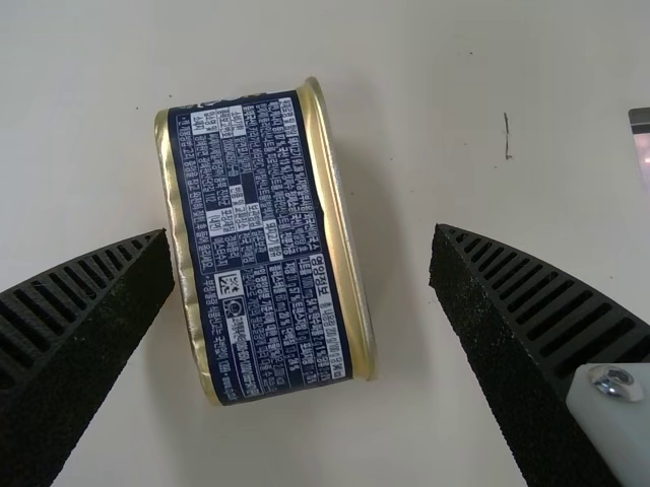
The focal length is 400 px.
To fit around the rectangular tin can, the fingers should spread 0.050 meters.
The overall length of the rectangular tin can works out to 0.088 meters.
